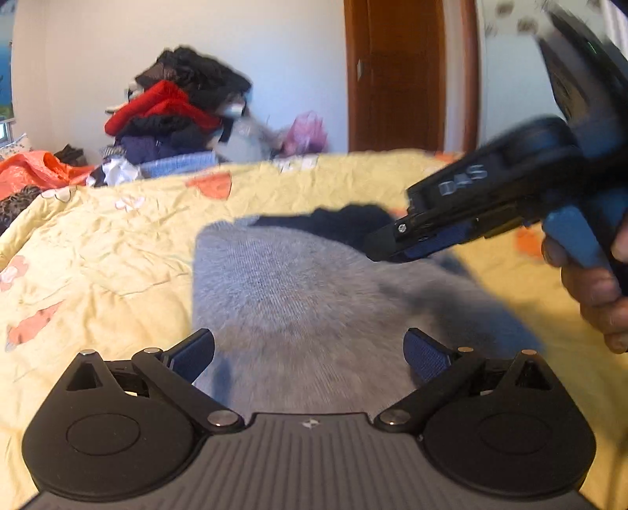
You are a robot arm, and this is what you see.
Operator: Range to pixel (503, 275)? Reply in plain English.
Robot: Pixel (503, 275) sits about 0.24 metres away.
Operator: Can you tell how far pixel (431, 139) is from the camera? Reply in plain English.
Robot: Approximately 2.25 metres.
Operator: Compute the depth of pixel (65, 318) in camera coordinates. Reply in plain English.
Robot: Around 0.21 metres.
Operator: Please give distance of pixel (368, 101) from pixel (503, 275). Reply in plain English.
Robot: Best guess: 2.22 metres.
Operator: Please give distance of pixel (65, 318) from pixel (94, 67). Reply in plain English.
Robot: ~2.62 metres
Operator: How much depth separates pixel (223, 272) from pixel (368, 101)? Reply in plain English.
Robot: About 1.83 metres further away.
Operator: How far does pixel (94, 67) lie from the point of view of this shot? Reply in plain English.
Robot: Its depth is about 1.52 metres.
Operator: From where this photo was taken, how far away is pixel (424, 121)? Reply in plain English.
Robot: 2.16 metres or so.
